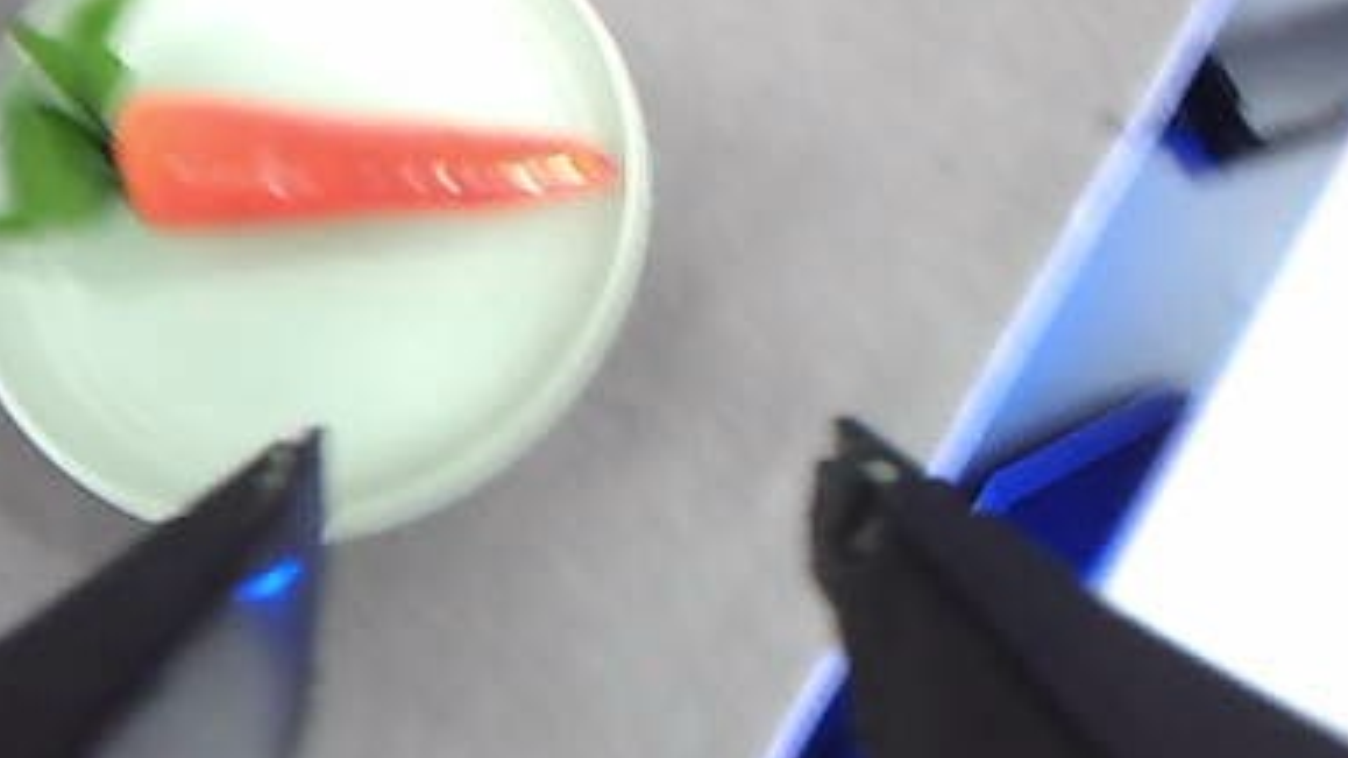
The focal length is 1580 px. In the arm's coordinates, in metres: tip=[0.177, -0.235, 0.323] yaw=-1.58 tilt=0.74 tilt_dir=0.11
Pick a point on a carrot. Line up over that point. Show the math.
Carrot: pixel (204, 162)
Going straight down, the gripper lands at: (707, 684)
Error right in the image ≈ -0.136 m
Error up in the image ≈ 0.141 m
Image right, in the arm's axes = (cos(yaw), sin(yaw)) = (cos(-1.58), sin(-1.58)) = (-0.009, -1.000)
Image up, in the arm's axes = (-sin(yaw), cos(yaw)) = (1.000, -0.009)
Move = error right × image right + error up × image up = -0.136 × (-0.009, -1.000) + 0.141 × (1.000, -0.009) = (0.142, 0.135) m
Goal = tip + move = (0.177, -0.235) + (0.142, 0.135) = (0.319, -0.100) m
Length of the move = √(0.142² + 0.135²) = 0.196 m
Lined up already (within 0.02 m)? 0.196 ≥ 0.02, so no
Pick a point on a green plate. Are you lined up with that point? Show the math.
Green plate: pixel (434, 344)
Going straight down, the gripper lands at: (707, 684)
Error right in the image ≈ -0.075 m
Error up in the image ≈ 0.094 m
Image right, in the arm's axes = (cos(yaw), sin(yaw)) = (cos(-1.58), sin(-1.58)) = (-0.009, -1.000)
Image up, in the arm's axes = (-sin(yaw), cos(yaw)) = (1.000, -0.009)
Move = error right × image right + error up × image up = -0.075 × (-0.009, -1.000) + 0.094 × (1.000, -0.009) = (0.095, 0.074) m
Goal = tip + move = (0.177, -0.235) + (0.095, 0.074) = (0.272, -0.161) m
Length of the move = √(0.095² + 0.074²) = 0.120 m
Lined up (within 0.02 m)? 0.120 ≥ 0.02, so no
